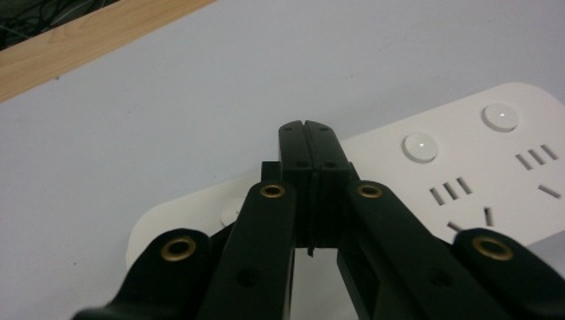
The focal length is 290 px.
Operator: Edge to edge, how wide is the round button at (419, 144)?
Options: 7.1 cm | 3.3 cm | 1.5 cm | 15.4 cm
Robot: 1.5 cm
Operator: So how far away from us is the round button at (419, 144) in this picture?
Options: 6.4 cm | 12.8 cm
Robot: 12.8 cm
